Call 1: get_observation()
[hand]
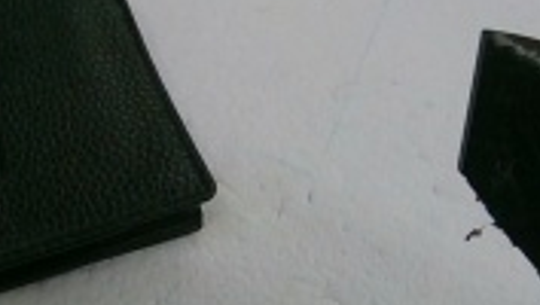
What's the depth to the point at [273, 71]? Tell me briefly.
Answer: 21.3 cm.
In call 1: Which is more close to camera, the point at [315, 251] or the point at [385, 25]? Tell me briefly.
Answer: The point at [315, 251] is the nearer one.
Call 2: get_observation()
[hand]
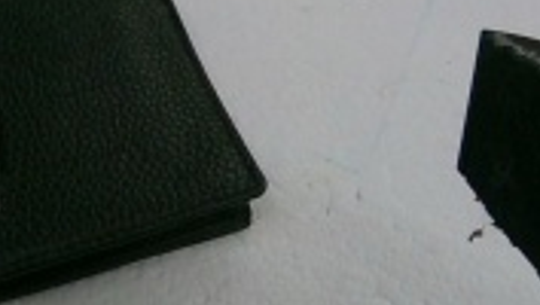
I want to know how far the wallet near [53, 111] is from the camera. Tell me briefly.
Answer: I'd estimate 17.1 cm.
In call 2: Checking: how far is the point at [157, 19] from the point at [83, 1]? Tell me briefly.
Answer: Around 2.4 cm.
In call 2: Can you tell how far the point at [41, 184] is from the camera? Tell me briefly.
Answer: Roughly 15.8 cm from the viewpoint.
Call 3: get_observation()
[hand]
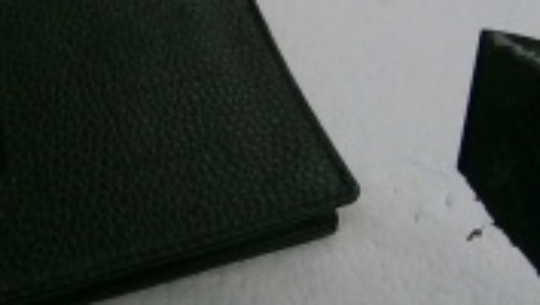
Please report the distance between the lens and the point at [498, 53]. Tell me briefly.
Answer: Its depth is about 10.6 cm.
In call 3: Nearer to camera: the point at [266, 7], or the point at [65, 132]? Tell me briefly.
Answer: Should be the point at [65, 132].
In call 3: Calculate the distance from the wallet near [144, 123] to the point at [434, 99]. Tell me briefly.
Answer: I'd say 8.7 cm.
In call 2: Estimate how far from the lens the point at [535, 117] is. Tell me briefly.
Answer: About 10.0 cm from the camera.
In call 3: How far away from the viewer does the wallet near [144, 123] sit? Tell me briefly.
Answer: Roughly 16.4 cm.
